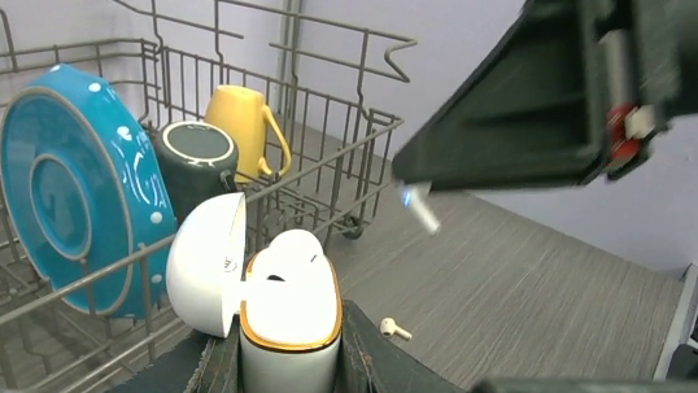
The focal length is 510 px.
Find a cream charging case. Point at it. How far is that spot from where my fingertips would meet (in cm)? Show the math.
Where the fingertips would meet: pixel (289, 311), depth ≈ 14.9 cm
Cream charging case: pixel (287, 301), depth ≈ 11.2 cm
Ahead = object depth - fingertip depth = 11.2 - 14.9 = -3.7 cm
Right of the fingertips ≈ 0.0 cm
Down from the fingertips ≈ -0.7 cm
Total distance = √(ahead² + right² + down²) = √((-3.7)² + 0.0² + (-0.7)²) = 3.8 cm
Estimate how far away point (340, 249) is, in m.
0.614
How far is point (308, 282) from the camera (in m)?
0.120
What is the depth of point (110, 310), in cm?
36.9
